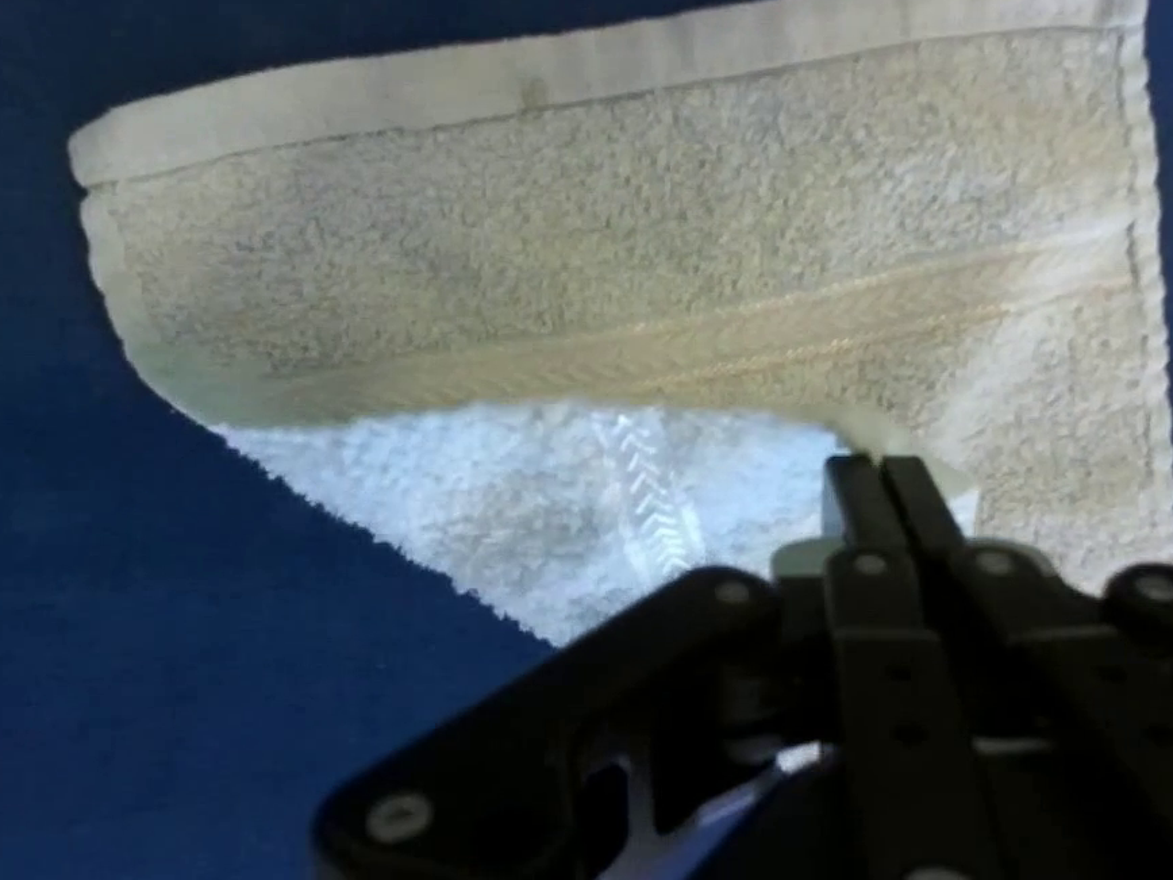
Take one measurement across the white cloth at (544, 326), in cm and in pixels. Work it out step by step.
Real size ~ 23.4 cm
Opposite edges: (136, 368), (1158, 264)
Size in pixels = sqrt((1158 - 136)**2 + (368 - 264)**2) = 1027 px
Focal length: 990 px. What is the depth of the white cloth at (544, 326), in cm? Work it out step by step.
Depth = focal length * real size / size in pixels = 990 * 23.4 / 1027 = 22.6 cm
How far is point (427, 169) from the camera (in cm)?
21.0
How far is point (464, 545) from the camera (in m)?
0.225
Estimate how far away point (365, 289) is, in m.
0.213
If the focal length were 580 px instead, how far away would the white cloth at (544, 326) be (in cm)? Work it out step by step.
Depth = focal length * real size / size in pixels = 580 * 23.4 / 1027 = 13.2 cm
